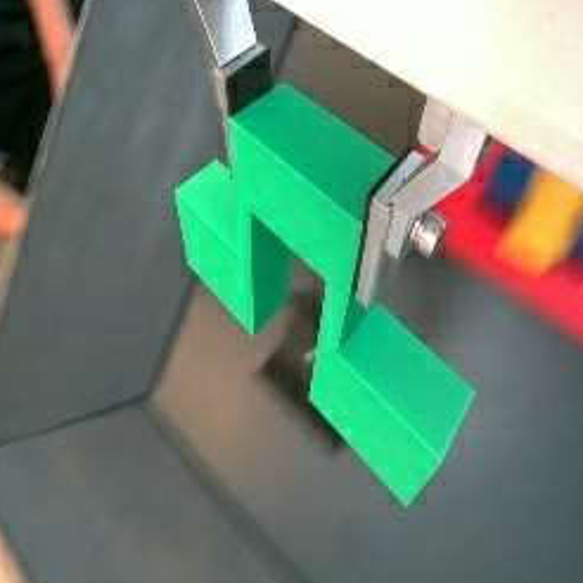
(1) Along the viewing direction, how far away is the point at (437, 235)?
Solution: 0.102 m
(2) the camera and the point at (287, 131) less than 0.09 m apart? Reply YES or NO.
Solution: NO
(3) Given the point at (562, 299) and the point at (15, 418), return the one closer to the camera.
Solution: The point at (562, 299)
